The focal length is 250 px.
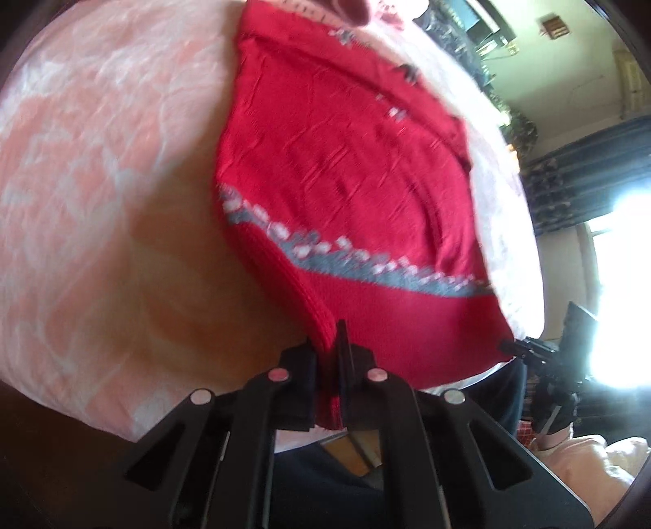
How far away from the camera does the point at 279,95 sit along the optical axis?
194 millimetres

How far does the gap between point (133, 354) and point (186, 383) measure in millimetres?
37

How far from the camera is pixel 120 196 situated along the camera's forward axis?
4.59 inches

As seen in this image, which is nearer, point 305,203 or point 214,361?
point 214,361

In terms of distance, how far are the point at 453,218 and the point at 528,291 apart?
20.34 inches

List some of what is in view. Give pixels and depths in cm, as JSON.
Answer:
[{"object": "red sweater", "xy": [346, 183], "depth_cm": 22.0}]

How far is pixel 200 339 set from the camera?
0.13 m

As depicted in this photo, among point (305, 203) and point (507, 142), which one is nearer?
point (305, 203)

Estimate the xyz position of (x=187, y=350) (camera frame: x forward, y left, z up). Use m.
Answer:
(0.127, 0.083, -0.050)

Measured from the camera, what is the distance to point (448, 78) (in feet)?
2.00

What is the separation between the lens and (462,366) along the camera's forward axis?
250 millimetres

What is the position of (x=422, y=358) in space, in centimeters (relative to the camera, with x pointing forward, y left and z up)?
(22.5, -9.5, -9.1)

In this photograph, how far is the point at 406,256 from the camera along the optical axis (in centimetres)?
25.0

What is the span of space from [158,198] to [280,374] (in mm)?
136

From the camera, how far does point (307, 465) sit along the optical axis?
0.18 m

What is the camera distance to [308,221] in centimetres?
19.0

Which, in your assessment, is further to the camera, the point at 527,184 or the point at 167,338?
the point at 527,184

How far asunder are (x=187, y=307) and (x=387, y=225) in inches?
7.58
